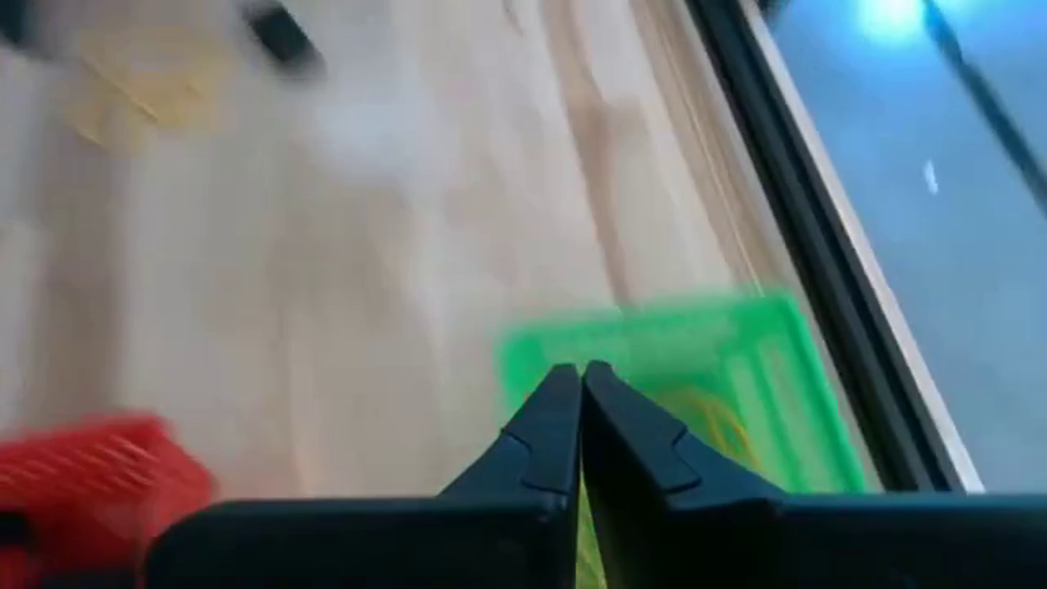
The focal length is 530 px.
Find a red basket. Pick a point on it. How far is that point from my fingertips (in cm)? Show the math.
Where the fingertips would meet: at (585, 384), depth ≈ 10.9 cm
Red basket: at (103, 481), depth ≈ 19.8 cm
Ahead = object depth − fingertip depth = 19.8 − 10.9 = 8.9 cm
Right of the fingertips ≈ -17.2 cm
Down from the fingertips ≈ 5.2 cm
Distance = √(ahead² + right² + down²) = √(8.9² + (-17.2)² + 5.2²) = 20.1 cm
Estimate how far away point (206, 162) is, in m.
0.271
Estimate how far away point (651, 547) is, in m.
0.061
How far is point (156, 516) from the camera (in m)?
0.161
